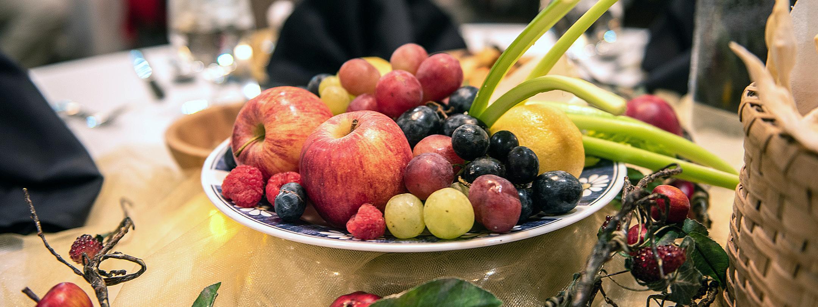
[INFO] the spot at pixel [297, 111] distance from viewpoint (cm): 43
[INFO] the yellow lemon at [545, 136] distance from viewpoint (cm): 41
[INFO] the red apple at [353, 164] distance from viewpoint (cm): 37
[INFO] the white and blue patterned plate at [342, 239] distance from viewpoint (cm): 35
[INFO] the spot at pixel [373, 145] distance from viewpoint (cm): 38
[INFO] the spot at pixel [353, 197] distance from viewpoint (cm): 38
